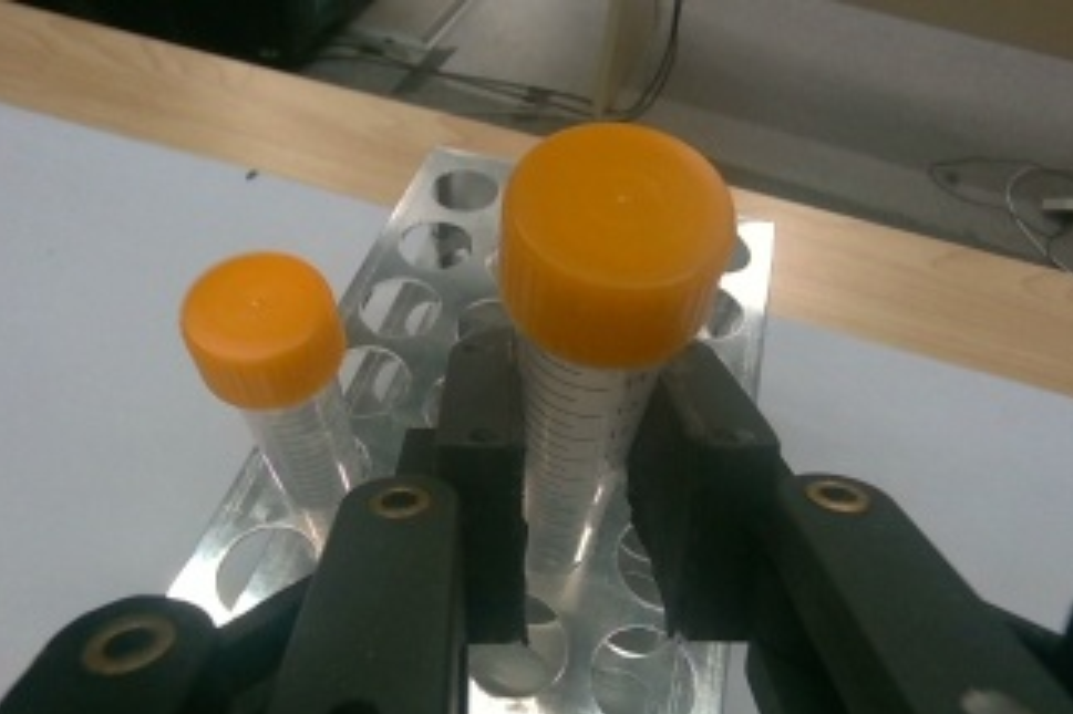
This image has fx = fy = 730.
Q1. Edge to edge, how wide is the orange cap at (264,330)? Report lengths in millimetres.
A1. 20 mm

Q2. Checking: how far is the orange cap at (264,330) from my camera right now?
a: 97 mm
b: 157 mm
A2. a

